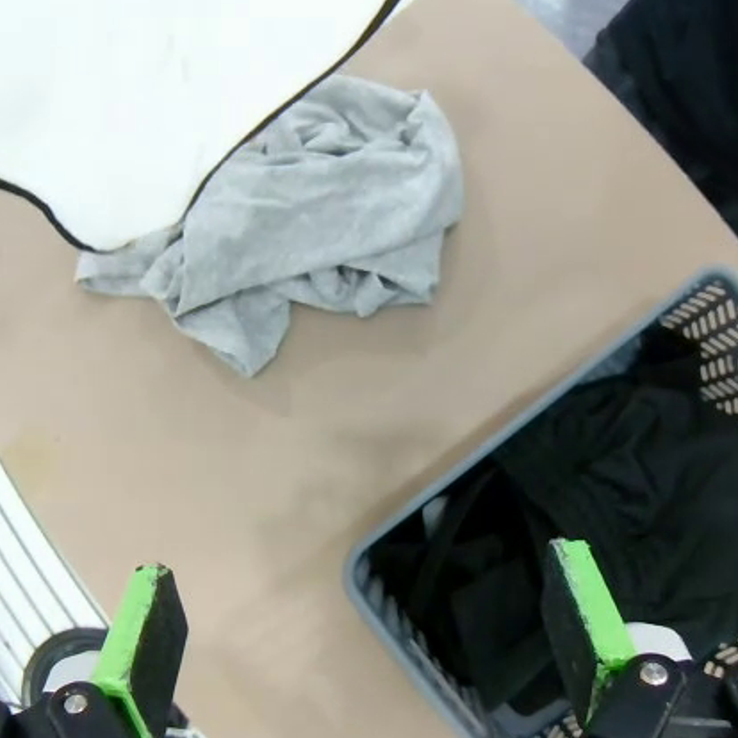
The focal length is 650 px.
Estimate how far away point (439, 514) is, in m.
0.40
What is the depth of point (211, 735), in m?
0.43
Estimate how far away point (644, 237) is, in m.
0.49
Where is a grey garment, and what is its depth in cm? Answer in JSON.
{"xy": [327, 214], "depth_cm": 40.6}
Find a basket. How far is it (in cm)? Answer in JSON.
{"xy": [710, 312], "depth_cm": 40.0}
